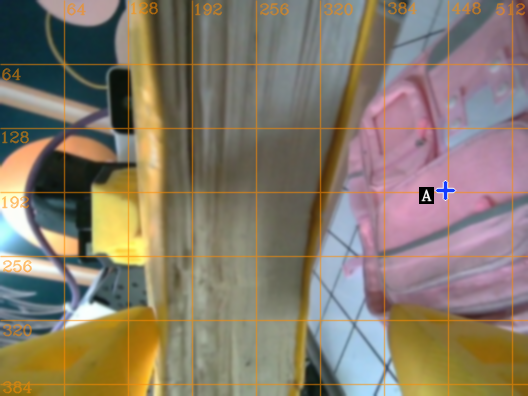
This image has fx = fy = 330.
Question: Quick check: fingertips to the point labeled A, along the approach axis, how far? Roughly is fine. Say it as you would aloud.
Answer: Ten inches

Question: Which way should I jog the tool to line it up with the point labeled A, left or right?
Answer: Right

